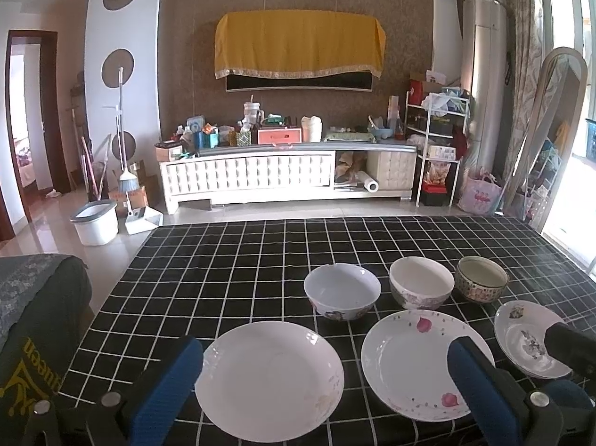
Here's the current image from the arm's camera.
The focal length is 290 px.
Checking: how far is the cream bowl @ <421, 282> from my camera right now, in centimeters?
49.8 cm
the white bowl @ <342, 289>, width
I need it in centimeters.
11.7 cm
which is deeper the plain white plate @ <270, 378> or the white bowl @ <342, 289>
the white bowl
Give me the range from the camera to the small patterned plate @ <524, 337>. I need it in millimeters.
398 mm
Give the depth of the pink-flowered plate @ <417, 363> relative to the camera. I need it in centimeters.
36.9 cm
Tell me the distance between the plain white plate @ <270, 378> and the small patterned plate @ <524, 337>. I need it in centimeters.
42.1 cm
